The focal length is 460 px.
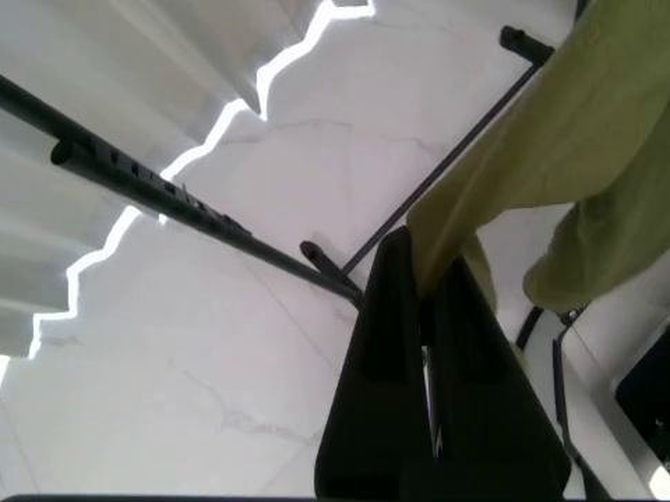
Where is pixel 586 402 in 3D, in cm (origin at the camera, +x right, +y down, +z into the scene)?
(36.2, 21.8, 61.8)

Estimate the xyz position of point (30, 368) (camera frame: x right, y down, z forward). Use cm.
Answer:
(-87.3, 34.0, 136.1)

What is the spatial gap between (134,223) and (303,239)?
530 mm

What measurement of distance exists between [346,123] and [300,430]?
76.6 cm

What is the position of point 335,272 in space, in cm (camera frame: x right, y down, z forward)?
(0.3, 5.1, 107.7)

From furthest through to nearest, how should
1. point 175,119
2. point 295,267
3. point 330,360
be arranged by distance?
point 175,119, point 330,360, point 295,267

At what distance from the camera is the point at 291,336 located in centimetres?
109.4

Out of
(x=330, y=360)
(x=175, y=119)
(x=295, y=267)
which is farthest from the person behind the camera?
(x=175, y=119)

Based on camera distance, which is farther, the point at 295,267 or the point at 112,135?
the point at 112,135

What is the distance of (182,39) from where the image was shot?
1.090 meters

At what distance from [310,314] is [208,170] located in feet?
1.748

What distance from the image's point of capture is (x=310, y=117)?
1242mm

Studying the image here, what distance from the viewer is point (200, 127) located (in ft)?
4.234

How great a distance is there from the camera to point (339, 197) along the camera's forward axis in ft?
3.755

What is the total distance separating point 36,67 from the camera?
954 mm

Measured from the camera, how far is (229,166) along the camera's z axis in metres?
1.297

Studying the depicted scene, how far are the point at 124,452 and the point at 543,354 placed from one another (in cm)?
104.0

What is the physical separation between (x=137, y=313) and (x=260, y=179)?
1.625 ft

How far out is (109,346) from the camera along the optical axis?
50.34 inches

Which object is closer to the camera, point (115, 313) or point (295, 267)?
point (295, 267)

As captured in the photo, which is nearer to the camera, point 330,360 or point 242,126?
point 330,360

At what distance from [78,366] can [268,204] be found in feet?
2.278

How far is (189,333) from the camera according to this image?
1.199 meters
